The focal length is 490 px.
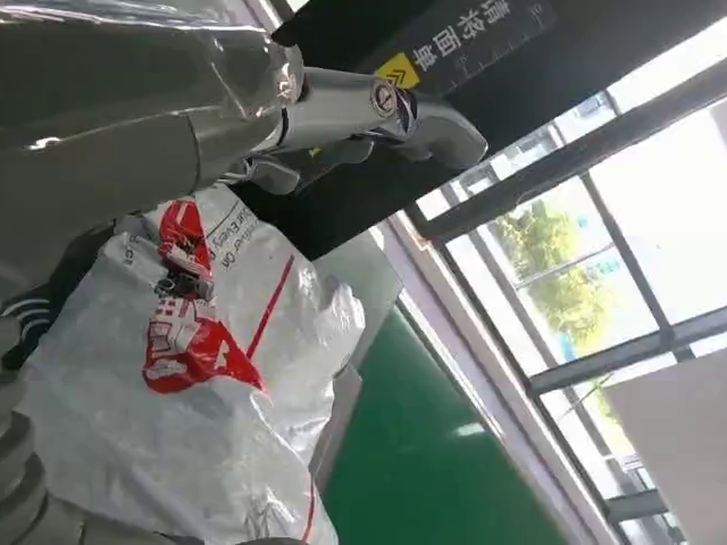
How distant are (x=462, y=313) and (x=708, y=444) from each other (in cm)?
110.6

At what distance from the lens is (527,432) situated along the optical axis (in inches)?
94.52

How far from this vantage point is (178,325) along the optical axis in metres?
0.22

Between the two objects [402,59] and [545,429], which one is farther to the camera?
[545,429]

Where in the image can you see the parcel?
(208, 387)

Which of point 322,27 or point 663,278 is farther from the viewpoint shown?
point 663,278

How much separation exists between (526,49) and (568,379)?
2324 millimetres

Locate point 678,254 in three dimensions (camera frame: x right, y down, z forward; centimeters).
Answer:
(129.6, -7.2, 197.4)

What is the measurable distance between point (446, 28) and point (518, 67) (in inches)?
2.03

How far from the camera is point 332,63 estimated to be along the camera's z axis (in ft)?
1.09

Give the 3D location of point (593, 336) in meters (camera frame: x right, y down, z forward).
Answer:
(1.105, 0.309, 2.319)

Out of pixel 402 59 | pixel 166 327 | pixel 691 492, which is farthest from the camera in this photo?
pixel 691 492

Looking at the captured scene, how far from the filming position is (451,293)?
2.37 meters

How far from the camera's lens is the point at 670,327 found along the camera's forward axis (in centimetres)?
207.8

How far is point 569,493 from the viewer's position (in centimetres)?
241.2

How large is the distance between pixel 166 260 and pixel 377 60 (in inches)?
7.58

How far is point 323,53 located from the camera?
33.3cm

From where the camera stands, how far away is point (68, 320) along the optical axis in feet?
0.74
